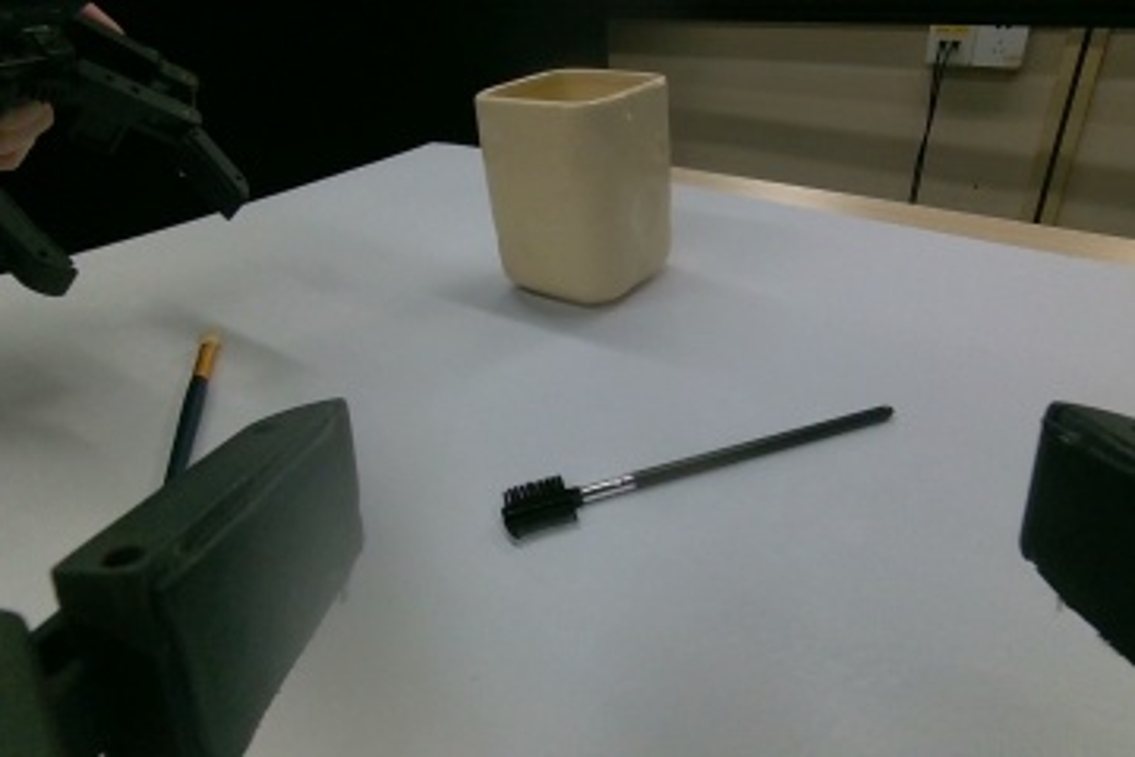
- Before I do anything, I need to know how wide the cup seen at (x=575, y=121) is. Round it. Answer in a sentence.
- The cup seen at (x=575, y=121) has a width of 10 centimeters.
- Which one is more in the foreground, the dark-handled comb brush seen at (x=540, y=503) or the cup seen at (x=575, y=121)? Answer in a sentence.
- Looking at the dark-handled comb brush seen at (x=540, y=503) and the cup seen at (x=575, y=121), what sits nearer the lens is the dark-handled comb brush.
